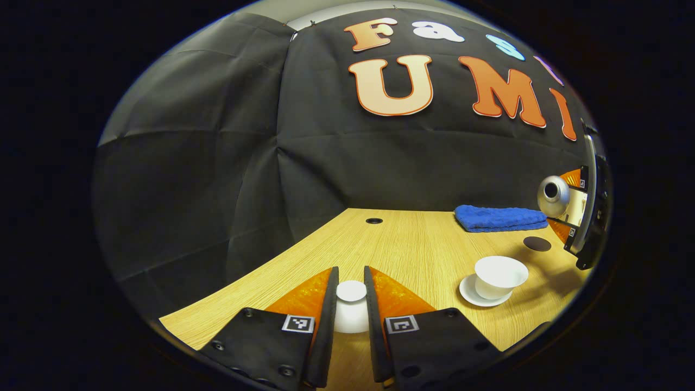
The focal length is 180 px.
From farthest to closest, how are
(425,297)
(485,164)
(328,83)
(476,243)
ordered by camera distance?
(328,83), (485,164), (476,243), (425,297)

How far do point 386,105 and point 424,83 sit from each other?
0.182 m

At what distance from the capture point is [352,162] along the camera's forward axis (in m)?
0.630

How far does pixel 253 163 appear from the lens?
1.745 feet

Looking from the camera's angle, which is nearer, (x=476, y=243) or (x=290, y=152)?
(x=476, y=243)

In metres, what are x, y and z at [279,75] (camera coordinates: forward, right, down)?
(0.532, -0.307, -0.626)

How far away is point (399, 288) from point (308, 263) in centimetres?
25.6

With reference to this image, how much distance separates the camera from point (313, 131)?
61.8cm

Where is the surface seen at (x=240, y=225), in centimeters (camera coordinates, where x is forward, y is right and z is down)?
(49.5, -36.3, 9.6)

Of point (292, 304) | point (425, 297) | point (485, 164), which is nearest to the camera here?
point (292, 304)

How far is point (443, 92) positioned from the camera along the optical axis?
0.436 m

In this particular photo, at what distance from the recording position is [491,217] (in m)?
0.407

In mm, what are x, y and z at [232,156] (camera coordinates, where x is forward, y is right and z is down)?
(444, -366, -156)

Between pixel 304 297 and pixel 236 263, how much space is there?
543 mm

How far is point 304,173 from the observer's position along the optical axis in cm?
67.6

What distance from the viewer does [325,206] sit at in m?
0.715

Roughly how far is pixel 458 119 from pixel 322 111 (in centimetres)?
50.7

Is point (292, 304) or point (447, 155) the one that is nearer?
point (292, 304)

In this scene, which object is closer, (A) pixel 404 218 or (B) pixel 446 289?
(B) pixel 446 289

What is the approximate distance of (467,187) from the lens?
533mm

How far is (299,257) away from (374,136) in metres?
0.501

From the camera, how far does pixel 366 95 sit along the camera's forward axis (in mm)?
526

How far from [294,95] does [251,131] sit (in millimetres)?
259
